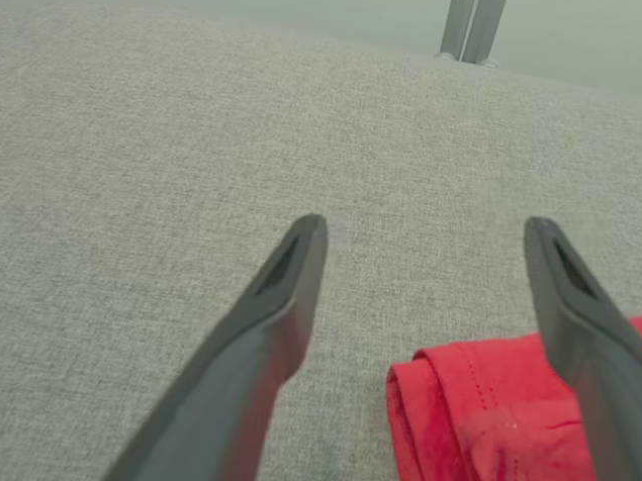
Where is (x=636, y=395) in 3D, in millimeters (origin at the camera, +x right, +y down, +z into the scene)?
(43, 21, 61)

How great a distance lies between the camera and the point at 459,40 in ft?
2.188

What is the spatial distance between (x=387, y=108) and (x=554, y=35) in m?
0.486

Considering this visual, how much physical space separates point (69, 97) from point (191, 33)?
11.3cm

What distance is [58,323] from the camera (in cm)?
19.1

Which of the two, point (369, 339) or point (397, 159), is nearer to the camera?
point (369, 339)

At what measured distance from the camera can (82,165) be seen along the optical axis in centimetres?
25.0

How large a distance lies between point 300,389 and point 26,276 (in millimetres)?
113

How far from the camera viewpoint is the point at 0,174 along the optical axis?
0.245m

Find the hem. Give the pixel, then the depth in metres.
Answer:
(462, 424), 0.145 metres

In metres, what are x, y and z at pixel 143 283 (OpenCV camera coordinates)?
(-0.066, 0.015, 0.203)

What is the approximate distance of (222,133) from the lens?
0.899 ft

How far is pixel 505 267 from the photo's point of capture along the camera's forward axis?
214 millimetres

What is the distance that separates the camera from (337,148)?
0.271 m

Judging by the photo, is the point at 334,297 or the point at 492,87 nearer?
the point at 334,297

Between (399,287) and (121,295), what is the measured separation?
107 mm

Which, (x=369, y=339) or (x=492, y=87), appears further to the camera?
(x=492, y=87)

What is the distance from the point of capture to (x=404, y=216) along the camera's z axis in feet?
0.771
